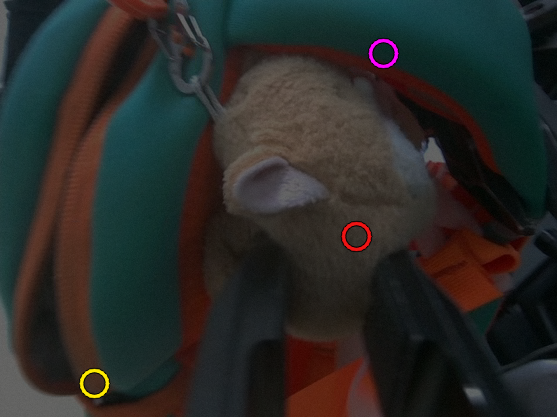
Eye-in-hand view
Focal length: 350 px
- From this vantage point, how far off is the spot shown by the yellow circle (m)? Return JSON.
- {"answer_m": 0.084}
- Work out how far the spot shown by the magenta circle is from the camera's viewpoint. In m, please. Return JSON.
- {"answer_m": 0.083}
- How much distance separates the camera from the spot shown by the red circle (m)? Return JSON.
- {"answer_m": 0.073}
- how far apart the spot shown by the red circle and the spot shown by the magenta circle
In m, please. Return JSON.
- {"answer_m": 0.046}
